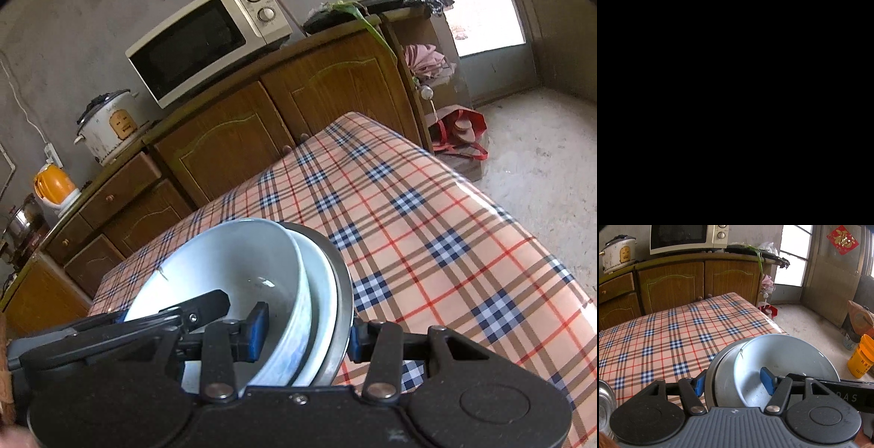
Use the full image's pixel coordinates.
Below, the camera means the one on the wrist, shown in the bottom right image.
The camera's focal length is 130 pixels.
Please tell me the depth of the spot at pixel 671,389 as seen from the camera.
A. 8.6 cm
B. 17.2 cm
A
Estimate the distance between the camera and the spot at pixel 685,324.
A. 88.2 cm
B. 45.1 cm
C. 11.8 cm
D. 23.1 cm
B
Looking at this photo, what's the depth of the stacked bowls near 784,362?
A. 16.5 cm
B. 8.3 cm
A
